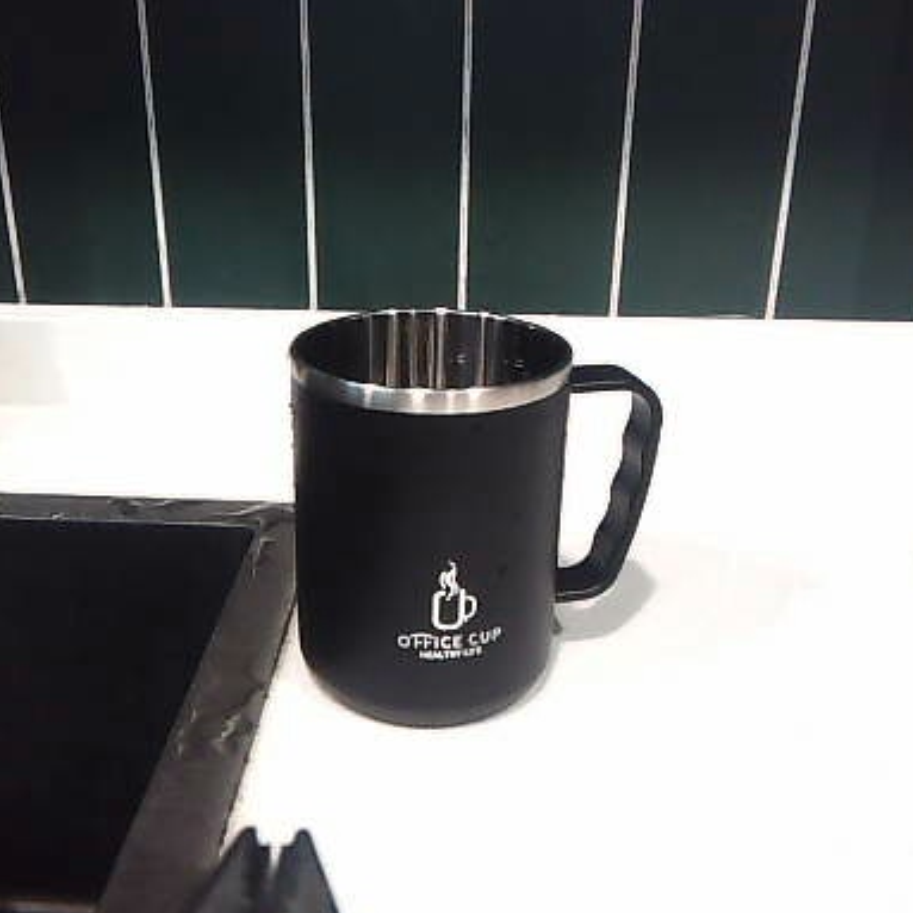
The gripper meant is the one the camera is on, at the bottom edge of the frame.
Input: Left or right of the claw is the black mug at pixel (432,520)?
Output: Easy: right.
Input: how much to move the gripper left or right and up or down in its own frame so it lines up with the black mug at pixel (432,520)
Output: It's 0.02 m right and 0.09 m down.
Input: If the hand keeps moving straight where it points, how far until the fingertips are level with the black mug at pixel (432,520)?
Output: Still 0.18 m.
